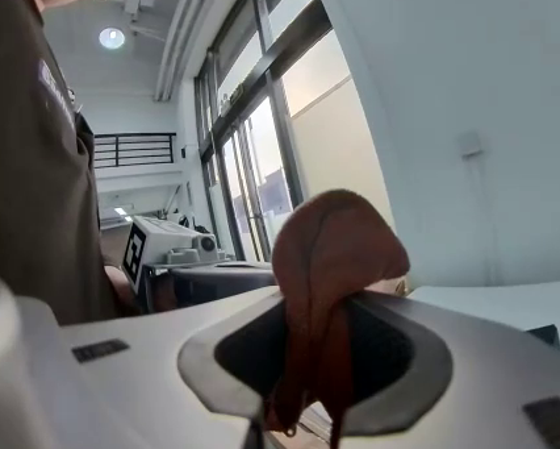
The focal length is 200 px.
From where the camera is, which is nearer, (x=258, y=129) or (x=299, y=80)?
(x=299, y=80)

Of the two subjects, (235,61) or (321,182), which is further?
(235,61)

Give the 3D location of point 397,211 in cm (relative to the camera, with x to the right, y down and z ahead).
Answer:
(47.1, -4.1, 71.0)

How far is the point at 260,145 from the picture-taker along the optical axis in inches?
79.31

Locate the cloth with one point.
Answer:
(333,248)

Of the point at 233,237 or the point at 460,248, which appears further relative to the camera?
the point at 233,237

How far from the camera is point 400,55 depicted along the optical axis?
1.710ft

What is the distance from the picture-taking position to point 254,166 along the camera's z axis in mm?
2167

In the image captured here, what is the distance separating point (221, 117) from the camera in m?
2.479

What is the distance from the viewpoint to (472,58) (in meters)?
0.324

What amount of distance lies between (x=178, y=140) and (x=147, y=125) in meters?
0.953

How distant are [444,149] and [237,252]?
2711 mm

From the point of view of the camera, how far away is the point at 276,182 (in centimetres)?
188.0

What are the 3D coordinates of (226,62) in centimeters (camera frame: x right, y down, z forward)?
(-95.1, -251.0, 251.6)

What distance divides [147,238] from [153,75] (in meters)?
5.920

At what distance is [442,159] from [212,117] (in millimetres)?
3357

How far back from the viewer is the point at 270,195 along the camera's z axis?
201.3cm

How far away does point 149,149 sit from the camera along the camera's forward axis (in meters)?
4.006
